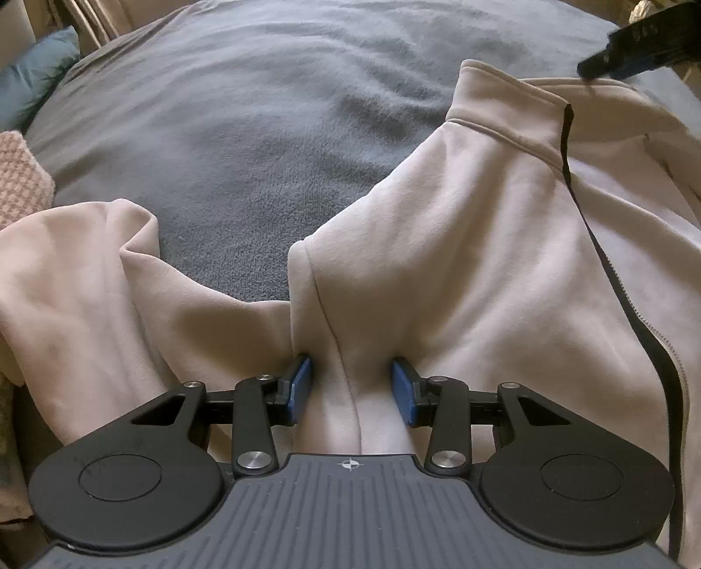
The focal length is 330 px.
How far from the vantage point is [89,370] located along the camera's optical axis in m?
0.139

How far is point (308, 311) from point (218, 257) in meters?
0.074

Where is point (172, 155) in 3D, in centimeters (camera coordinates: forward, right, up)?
(21.4, -13.9, 10.0)

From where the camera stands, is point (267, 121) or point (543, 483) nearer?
point (543, 483)

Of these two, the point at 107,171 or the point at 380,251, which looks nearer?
the point at 380,251

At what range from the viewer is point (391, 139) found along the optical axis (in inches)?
7.95

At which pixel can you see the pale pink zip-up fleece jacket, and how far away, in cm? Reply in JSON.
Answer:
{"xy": [482, 244], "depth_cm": 14.8}

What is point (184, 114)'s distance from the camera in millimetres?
238

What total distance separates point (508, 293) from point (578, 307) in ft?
0.136

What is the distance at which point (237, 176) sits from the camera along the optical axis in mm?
197

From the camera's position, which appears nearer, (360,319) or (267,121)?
(360,319)

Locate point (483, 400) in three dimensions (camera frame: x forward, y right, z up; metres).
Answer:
(0.092, 0.041, -0.036)

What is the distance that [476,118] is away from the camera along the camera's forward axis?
16.5 cm

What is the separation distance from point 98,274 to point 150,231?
4.7 centimetres

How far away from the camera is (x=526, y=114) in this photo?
16.5 centimetres

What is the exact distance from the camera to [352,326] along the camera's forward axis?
0.135m

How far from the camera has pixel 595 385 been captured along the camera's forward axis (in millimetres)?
120

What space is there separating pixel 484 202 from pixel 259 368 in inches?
5.27
